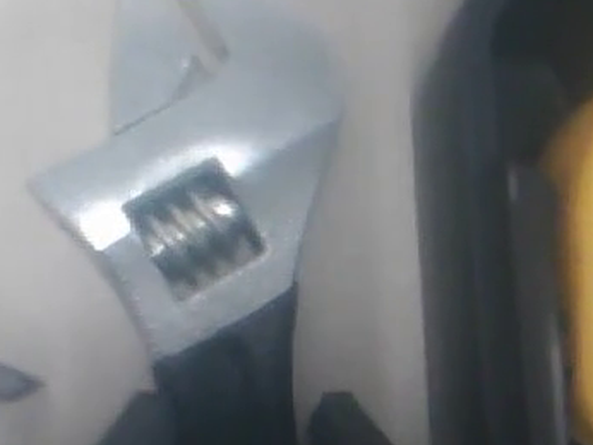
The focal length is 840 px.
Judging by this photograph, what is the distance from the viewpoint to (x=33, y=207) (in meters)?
0.129

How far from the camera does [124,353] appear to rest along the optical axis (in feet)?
0.420

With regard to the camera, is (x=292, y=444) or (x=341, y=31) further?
(x=341, y=31)

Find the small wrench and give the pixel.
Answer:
(199, 201)

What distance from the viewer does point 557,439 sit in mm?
109

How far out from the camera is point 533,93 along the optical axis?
0.428 ft

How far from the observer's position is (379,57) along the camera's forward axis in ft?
0.477

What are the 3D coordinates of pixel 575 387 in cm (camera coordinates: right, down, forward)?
(3.6, 2.1, 11.1)

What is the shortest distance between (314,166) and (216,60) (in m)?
0.024

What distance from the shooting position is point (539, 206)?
113 millimetres

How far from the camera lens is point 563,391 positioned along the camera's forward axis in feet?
0.360

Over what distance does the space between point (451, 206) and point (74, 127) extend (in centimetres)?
6.0

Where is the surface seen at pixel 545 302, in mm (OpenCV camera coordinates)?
(32, 10, 111)

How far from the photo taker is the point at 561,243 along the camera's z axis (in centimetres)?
11.3

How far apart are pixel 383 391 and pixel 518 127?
4.6cm
